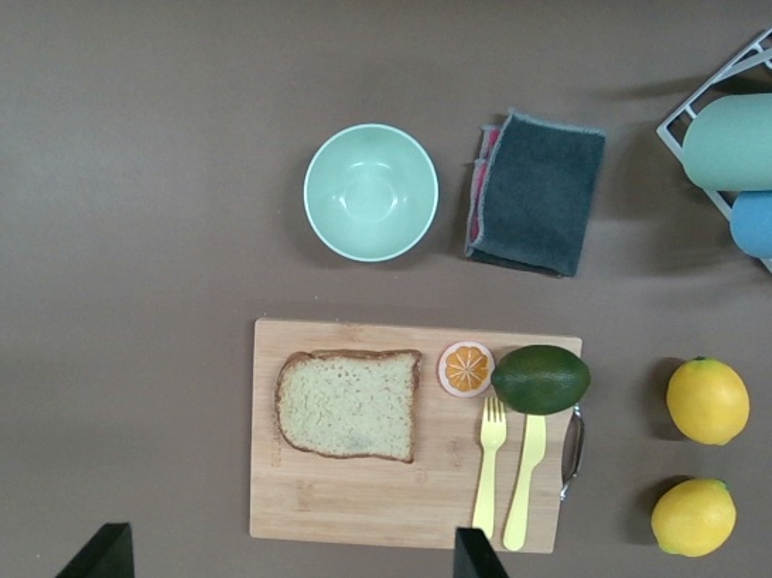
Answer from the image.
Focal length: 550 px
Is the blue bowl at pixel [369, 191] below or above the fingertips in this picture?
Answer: above
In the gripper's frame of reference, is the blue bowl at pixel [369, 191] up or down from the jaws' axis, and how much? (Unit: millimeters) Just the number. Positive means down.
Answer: -161
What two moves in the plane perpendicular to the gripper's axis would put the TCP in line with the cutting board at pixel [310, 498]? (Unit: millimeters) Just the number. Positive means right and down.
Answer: (-11, 155)
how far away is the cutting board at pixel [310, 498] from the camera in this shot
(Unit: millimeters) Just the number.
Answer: 583
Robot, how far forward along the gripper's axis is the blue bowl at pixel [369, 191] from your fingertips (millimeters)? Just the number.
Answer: 383
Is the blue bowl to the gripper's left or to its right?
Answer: right
